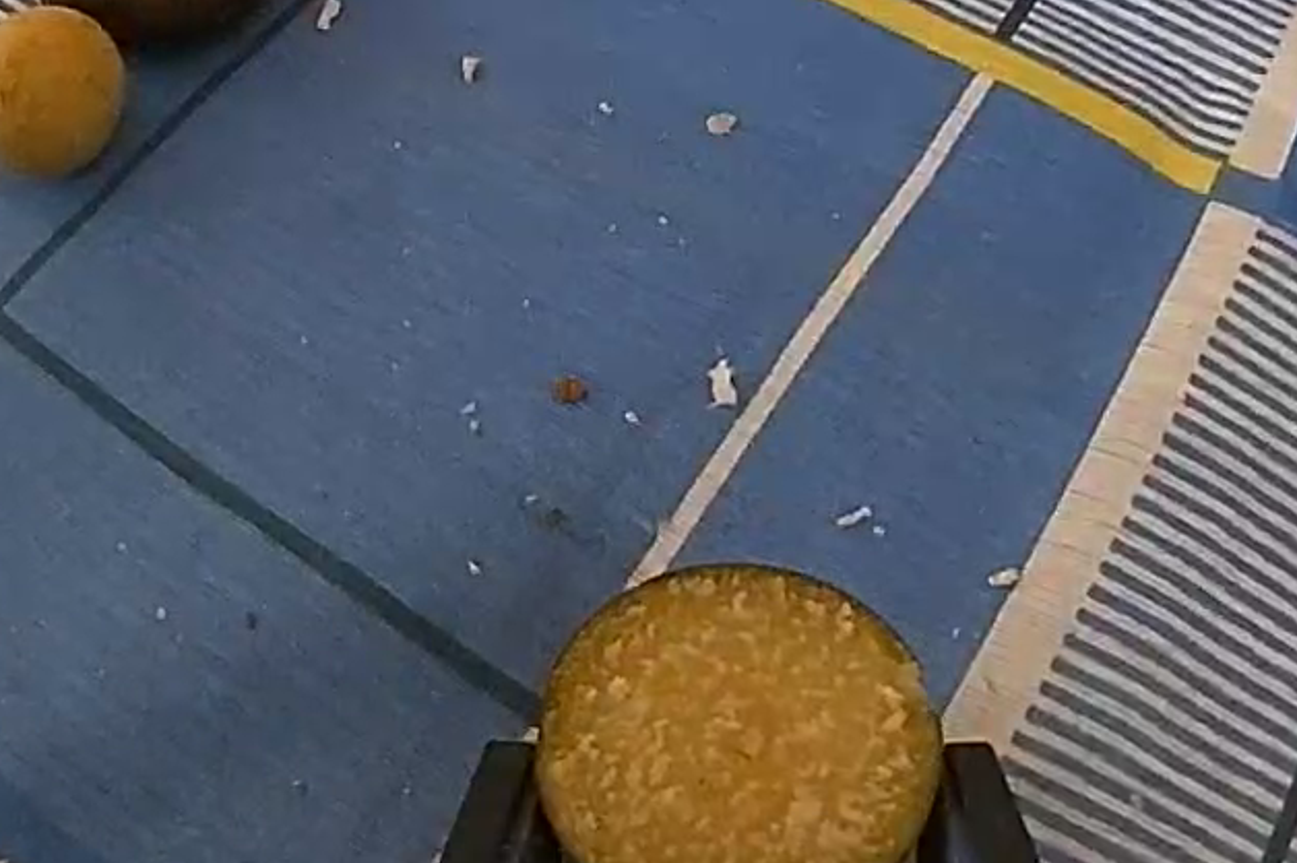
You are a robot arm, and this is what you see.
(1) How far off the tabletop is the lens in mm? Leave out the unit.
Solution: 130
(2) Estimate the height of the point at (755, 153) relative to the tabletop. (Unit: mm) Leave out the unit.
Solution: 0
